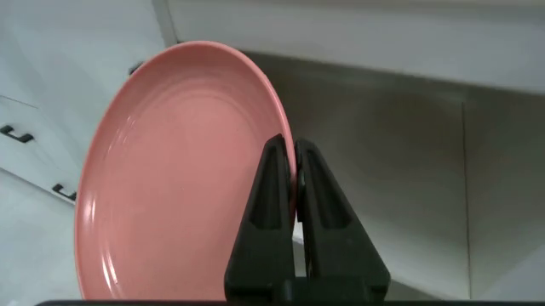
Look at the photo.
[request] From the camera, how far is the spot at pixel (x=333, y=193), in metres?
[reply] about 0.091 m
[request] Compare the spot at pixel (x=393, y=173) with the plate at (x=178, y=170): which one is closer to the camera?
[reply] the plate at (x=178, y=170)
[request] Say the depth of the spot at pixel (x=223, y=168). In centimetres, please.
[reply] about 15.4 cm
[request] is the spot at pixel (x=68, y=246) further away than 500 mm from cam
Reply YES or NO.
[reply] YES
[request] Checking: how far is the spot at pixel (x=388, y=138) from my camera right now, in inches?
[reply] about 22.4 in
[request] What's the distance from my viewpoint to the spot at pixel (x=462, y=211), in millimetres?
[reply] about 436 mm
